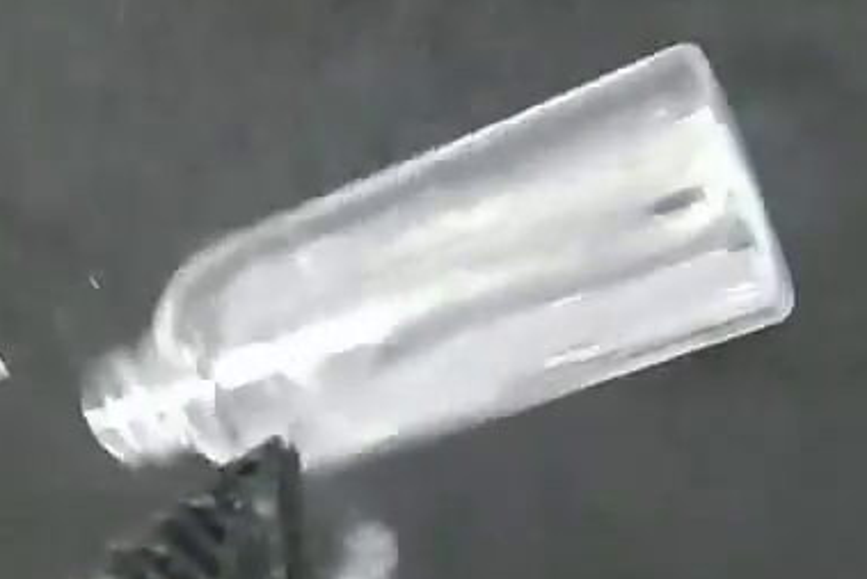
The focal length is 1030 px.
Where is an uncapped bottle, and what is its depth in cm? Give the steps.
Pixel: (444, 262)
Edge pixels: (89, 423), (753, 174)
Size in the image = √((753 − 89)² + (423 − 174)²) = 709 px
Physical size ≈ 13.3 cm
Depth = focal length × physical size / size in the image = 1030 × 13.3 / 709 = 19.3 cm
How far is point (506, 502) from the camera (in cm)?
20.8
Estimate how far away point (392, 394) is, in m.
0.199
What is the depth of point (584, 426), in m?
0.198
